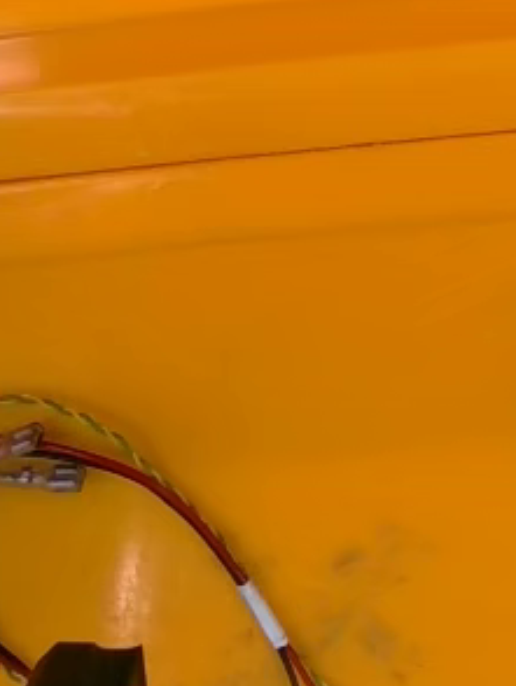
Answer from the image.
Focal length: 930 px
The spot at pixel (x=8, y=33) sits 21.1 cm from the camera.
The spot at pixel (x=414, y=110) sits 14.6 cm from the camera.
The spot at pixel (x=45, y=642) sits 28.7 cm from the camera.
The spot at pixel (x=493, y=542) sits 25.4 cm from the camera.
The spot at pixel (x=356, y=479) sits 25.1 cm from the camera.
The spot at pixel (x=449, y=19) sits 16.8 cm from the camera.
